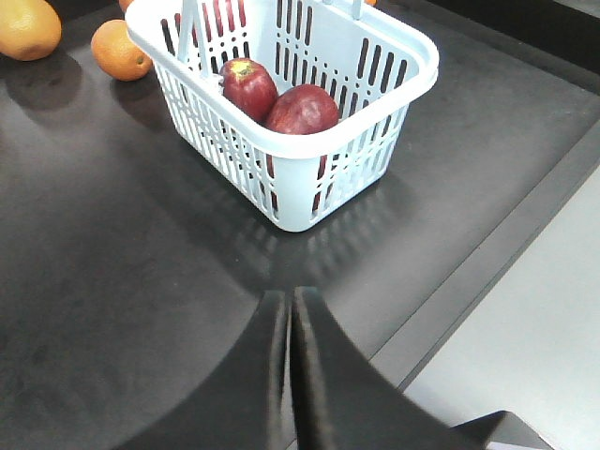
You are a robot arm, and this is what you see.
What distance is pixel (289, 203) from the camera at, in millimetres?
Depth: 406 millimetres.

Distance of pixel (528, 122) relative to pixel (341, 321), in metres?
The distance is about 0.356 metres.

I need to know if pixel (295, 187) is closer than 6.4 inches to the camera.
no

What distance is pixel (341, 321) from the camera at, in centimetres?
About 39.7 centimetres from the camera.

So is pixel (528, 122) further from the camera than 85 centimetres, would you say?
no

